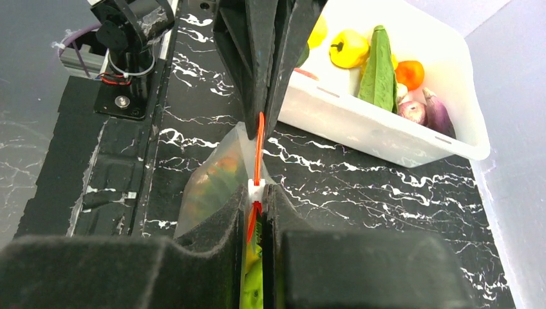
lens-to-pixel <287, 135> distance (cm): 50.7
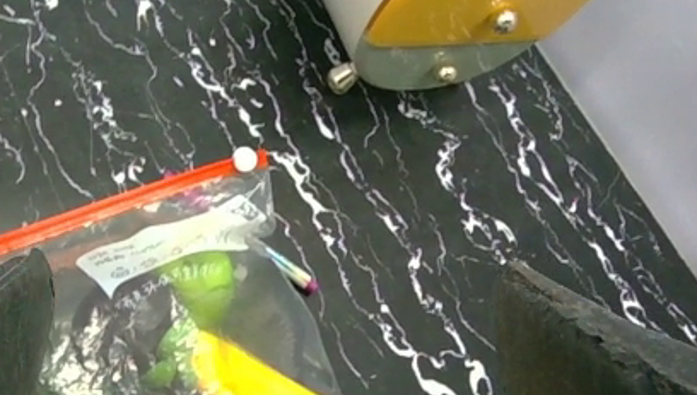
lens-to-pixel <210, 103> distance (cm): 59.5
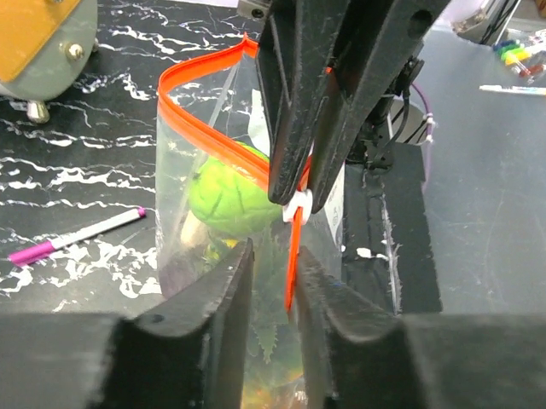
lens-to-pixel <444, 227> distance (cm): 46.1
